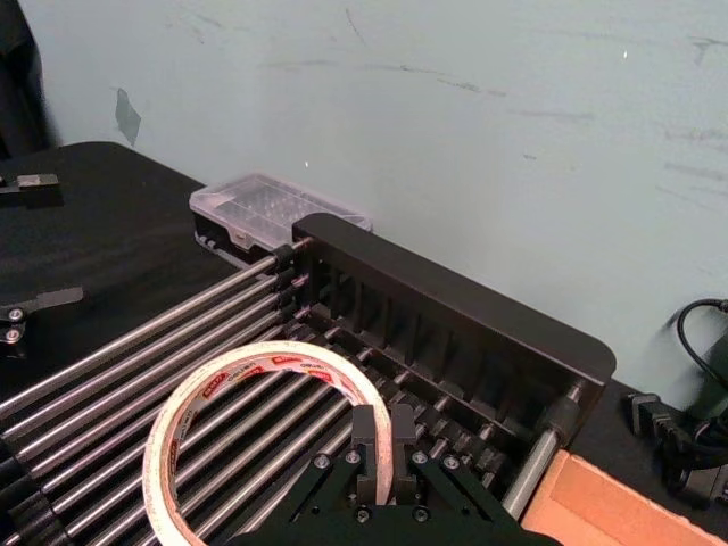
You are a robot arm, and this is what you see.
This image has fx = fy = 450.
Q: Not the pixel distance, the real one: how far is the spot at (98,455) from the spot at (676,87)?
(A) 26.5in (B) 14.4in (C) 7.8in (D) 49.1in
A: (B) 14.4in
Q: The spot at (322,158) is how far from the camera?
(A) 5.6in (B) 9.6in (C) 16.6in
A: (C) 16.6in
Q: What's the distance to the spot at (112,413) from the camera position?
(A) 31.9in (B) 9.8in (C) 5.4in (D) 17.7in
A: (B) 9.8in
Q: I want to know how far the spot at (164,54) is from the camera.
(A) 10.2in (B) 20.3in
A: (B) 20.3in
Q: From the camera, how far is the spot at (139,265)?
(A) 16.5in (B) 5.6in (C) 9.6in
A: (A) 16.5in
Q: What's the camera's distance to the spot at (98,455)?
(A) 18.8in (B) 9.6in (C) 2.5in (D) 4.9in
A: (B) 9.6in
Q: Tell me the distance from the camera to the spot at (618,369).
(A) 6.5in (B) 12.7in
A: (B) 12.7in
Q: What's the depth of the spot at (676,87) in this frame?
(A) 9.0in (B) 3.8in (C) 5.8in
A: (A) 9.0in
